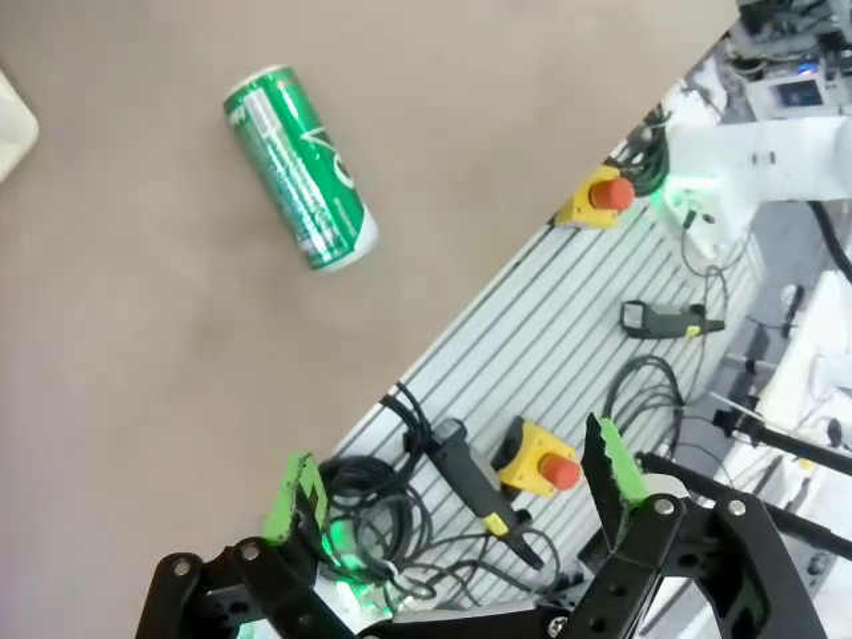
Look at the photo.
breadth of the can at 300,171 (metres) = 0.049
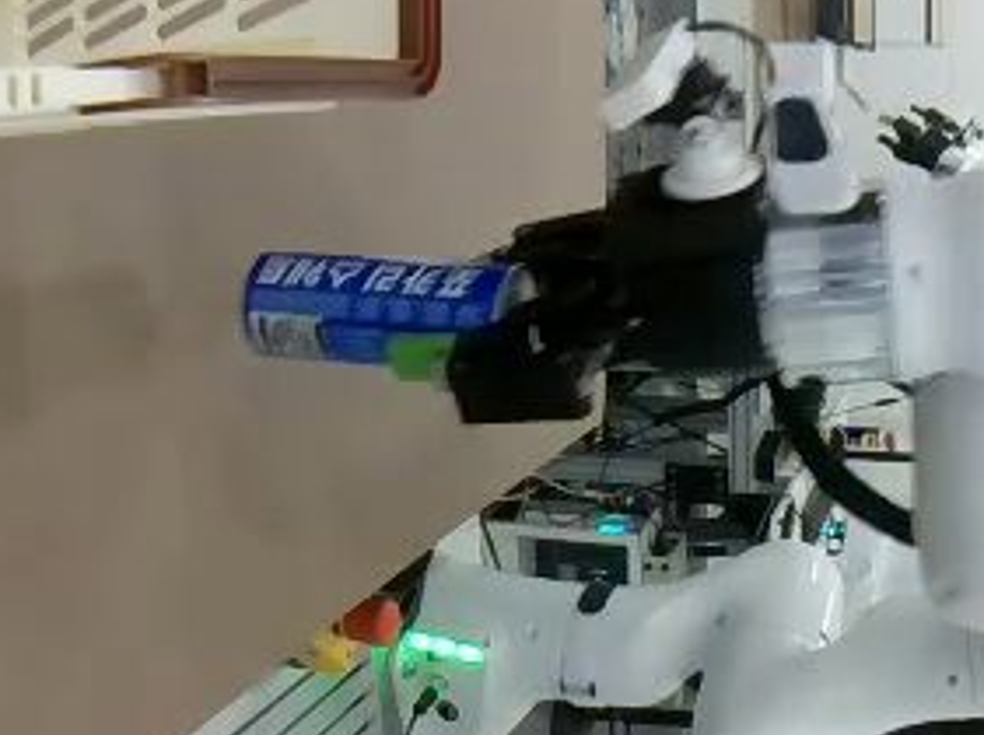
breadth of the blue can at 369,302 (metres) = 0.051
